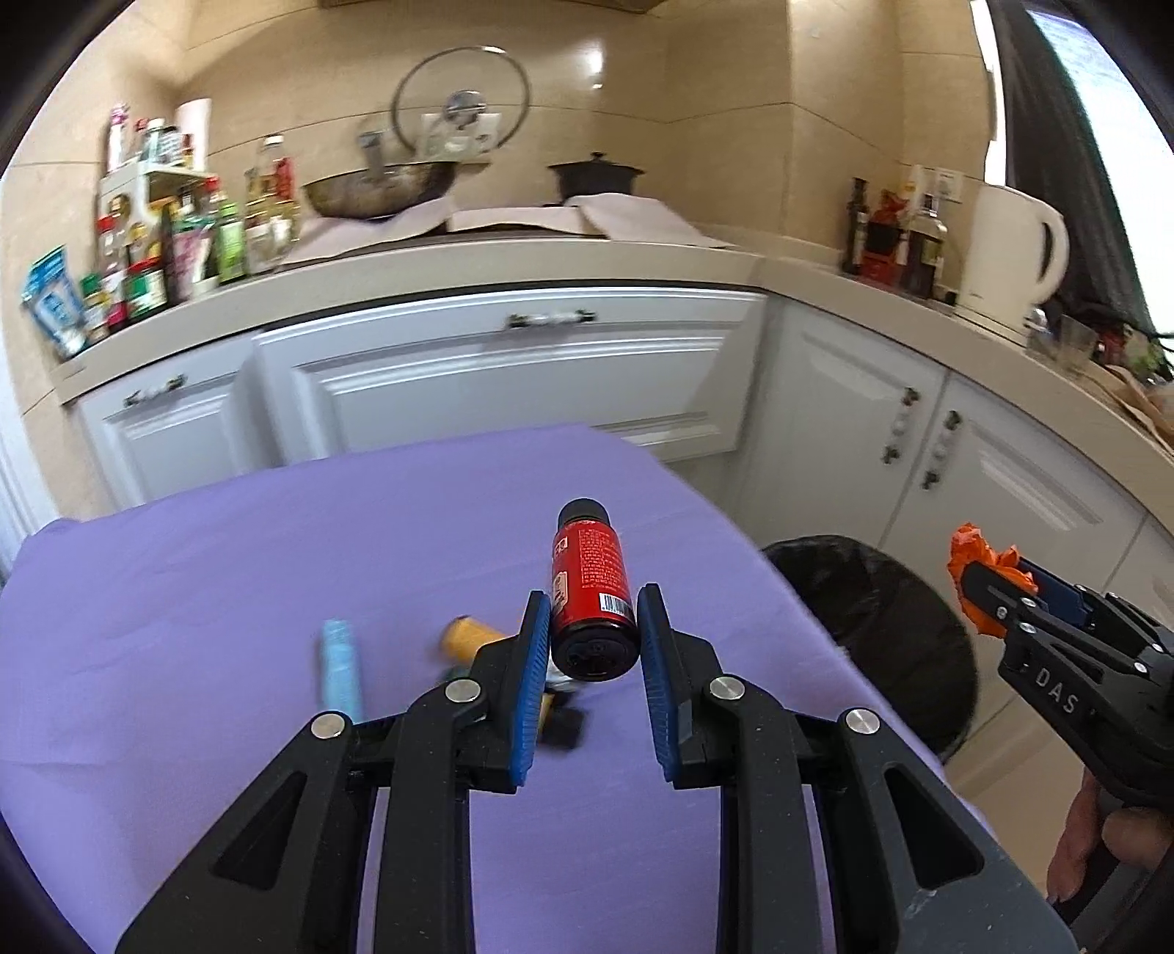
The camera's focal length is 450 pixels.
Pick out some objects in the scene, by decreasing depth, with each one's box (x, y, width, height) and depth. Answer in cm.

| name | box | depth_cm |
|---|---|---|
| black cooking pot | [550, 152, 93, 49] | 71.9 |
| dark glass bottle | [841, 178, 28, 97] | 70.2 |
| dark glass bottle | [900, 192, 48, 107] | 58.1 |
| black trash bin | [764, 536, 214, 225] | 38.7 |
| light blue tube | [320, 619, 42, 105] | 19.0 |
| yellow and black bottle | [440, 616, 146, 134] | 17.7 |

